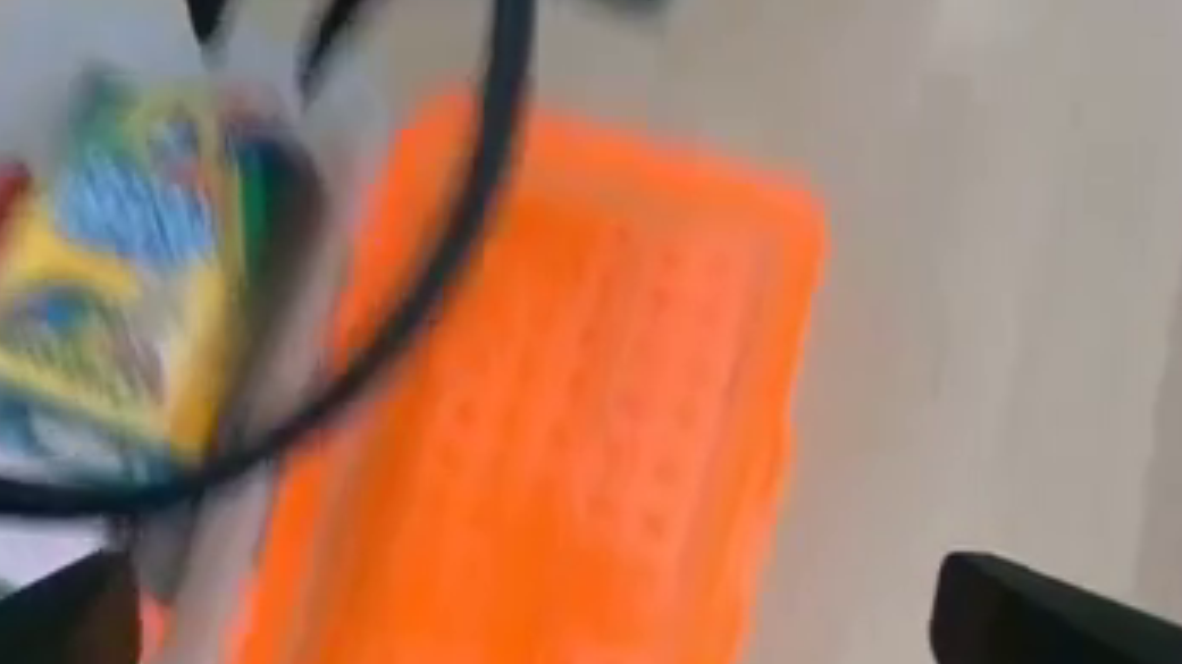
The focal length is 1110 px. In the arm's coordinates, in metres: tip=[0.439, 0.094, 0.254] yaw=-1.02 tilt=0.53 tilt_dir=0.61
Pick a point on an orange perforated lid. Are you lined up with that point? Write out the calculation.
Orange perforated lid: pixel (502, 601)
Where the gripper would land: (487, 607)
Gap right in the picture ≈ 0.005 m
Gap up in the picture ≈ 0.002 m
Picture right, in the arm's axes = (cos(yaw), sin(yaw)) = (cos(-1.02), sin(-1.02)) = (0.523, -0.852)
Picture up, in the arm's axes = (-sin(yaw), cos(yaw)) = (0.852, 0.523)
Move = gap right × picture right + gap up × picture up = 0.005 × (0.523, -0.852) + 0.002 × (0.852, 0.523) = (0.004, -0.003) m
Target = tip + move = (0.439, 0.094) + (0.004, -0.003) = (0.443, 0.091) m
Length of the move = √(0.004² + (-0.003)²) = 0.005 m
Lined up (within 0.02 m)? 0.005 < 0.02, so yes
